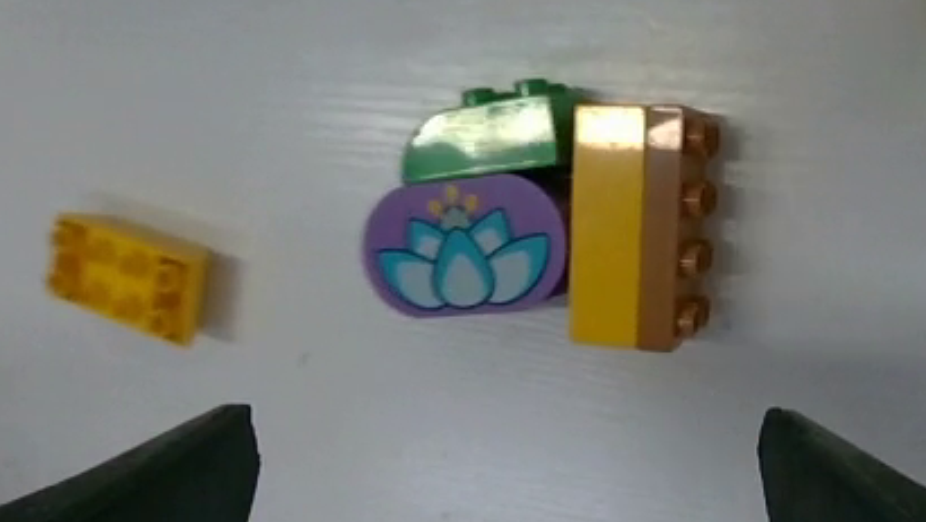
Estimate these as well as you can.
Prompt: When the yellow lego at column 136, row 276 and the yellow brick at column 606, row 211 are slid together sideways, which edge of the yellow brick at column 606, row 211 makes contact, left or right? Answer in JSON.
Response: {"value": "left"}

Prompt: Suppose the yellow lego at column 136, row 276 stays put and the yellow brick at column 606, row 211 gets nudged toward it. Seen from the camera, does the yellow brick at column 606, row 211 slide right or left? Answer in JSON.
Response: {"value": "left"}

